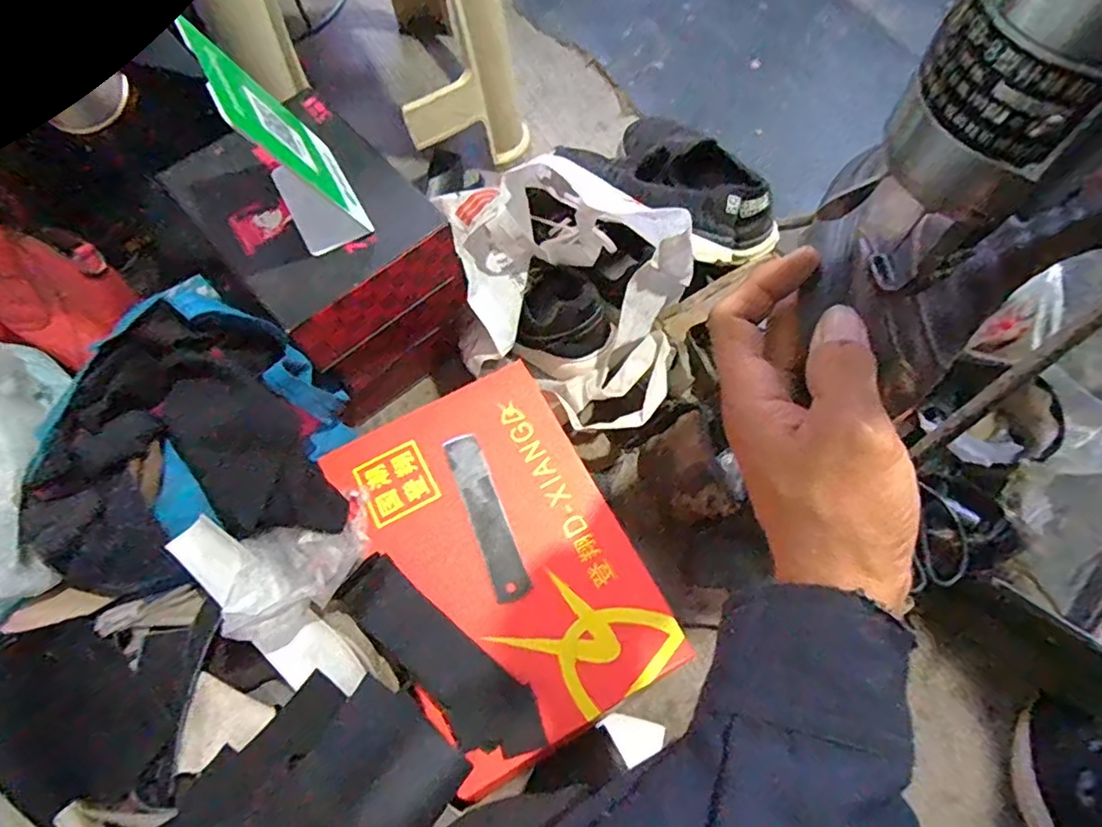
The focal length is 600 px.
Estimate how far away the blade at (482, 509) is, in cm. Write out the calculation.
Endpoints: (459, 436), (518, 599)
Real span ≈ 15.8 cm
Apparent span = √((518 − 459)² + (599 − 436)²) = 173 px
Distance = focal length × real span ÷ apparent span = 600 × 15.8 ÷ 173 = 54.8 cm
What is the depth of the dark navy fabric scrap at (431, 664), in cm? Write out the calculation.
Endpoints: (366, 559), (528, 752)
Real span ≈ 20.8 cm
Apparent span = √((528 − 366)² + (752 − 559)²) = 252 px
Distance = focal length × real span ÷ apparent span = 600 × 20.8 ÷ 252 = 49.5 cm
